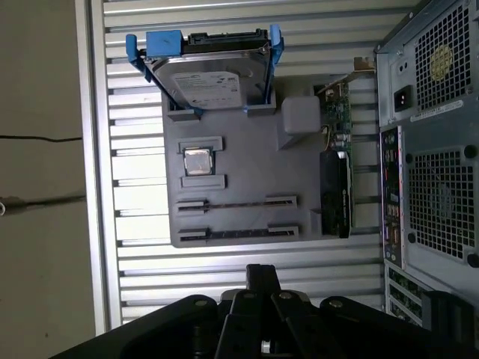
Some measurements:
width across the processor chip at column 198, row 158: 3.5 cm
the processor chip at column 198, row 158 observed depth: 36.2 cm
